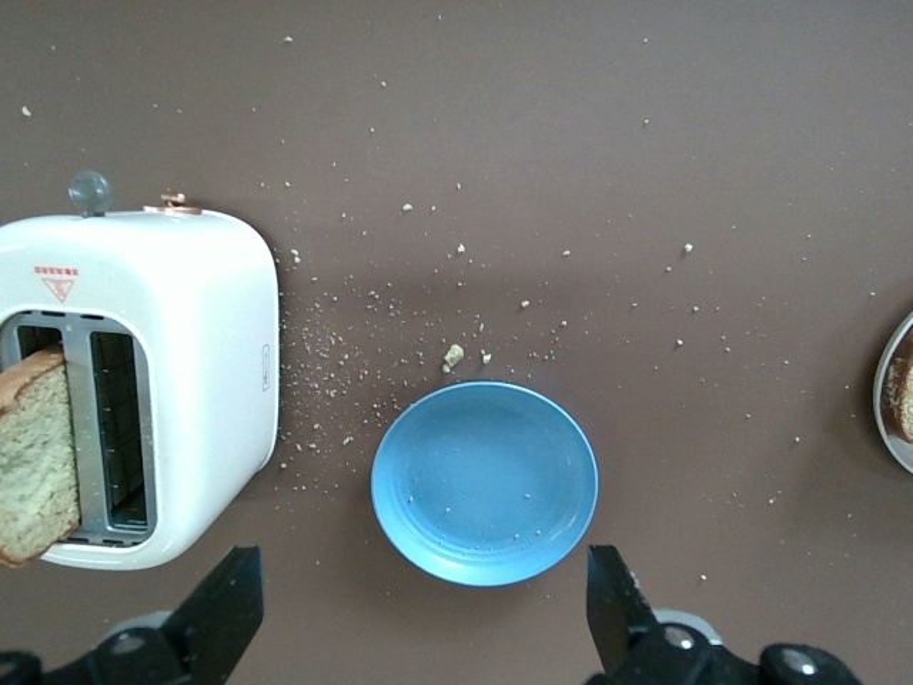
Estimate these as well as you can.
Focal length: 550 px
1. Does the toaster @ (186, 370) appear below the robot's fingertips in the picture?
No.
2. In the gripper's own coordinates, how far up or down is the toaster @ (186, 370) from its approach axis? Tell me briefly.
The gripper should go 3.5 centimetres up.
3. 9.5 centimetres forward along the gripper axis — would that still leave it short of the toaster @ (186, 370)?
yes
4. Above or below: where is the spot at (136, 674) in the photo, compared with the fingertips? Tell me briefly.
In the photo, the spot at (136, 674) is below the fingertips.
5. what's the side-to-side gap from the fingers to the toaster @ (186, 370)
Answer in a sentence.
For the fingers to line up with the toaster @ (186, 370), the hand should shift 15.2 centimetres left.
